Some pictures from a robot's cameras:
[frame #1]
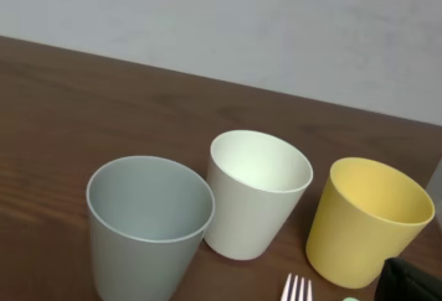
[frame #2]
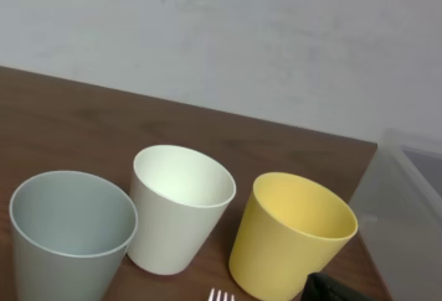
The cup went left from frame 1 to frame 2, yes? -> Yes.
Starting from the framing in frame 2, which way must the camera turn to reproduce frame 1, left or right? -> Left.
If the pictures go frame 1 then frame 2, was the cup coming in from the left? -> No.
